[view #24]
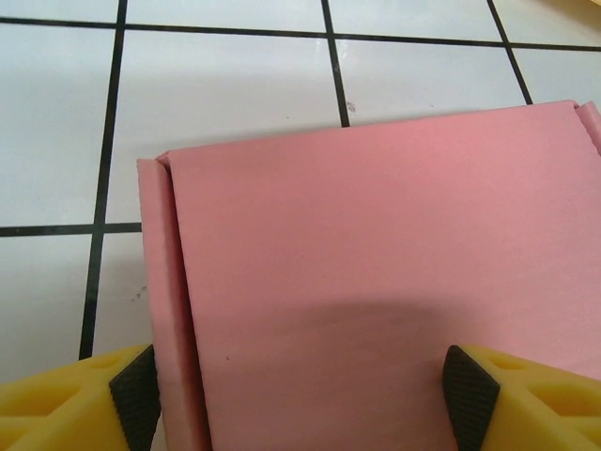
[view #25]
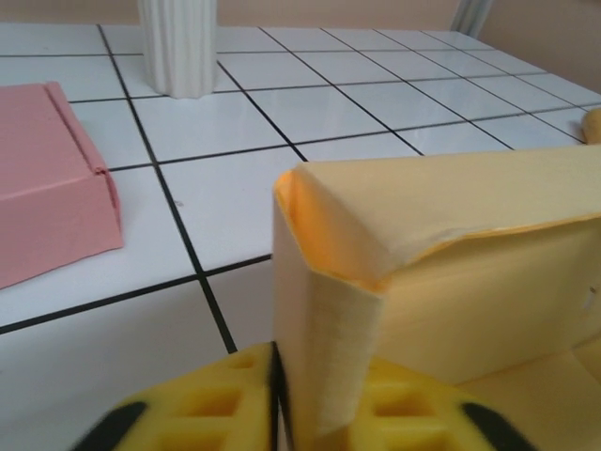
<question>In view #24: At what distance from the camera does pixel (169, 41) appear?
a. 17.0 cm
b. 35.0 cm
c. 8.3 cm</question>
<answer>a</answer>
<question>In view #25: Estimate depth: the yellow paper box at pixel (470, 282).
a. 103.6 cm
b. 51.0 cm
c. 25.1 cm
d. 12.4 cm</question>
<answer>d</answer>
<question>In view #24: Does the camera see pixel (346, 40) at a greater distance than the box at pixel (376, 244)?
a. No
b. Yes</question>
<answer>b</answer>
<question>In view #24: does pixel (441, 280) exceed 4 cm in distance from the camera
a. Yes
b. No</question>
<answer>a</answer>
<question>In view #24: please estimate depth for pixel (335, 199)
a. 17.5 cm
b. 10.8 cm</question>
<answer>b</answer>
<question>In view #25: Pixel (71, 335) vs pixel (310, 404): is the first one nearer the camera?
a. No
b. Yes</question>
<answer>a</answer>
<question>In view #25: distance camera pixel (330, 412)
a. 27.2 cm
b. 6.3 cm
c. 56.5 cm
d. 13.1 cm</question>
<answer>b</answer>
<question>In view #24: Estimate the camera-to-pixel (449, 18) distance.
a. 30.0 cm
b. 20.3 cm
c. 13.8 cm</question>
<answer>b</answer>
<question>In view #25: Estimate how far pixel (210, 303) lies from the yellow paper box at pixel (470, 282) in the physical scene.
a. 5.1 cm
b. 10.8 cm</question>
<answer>b</answer>
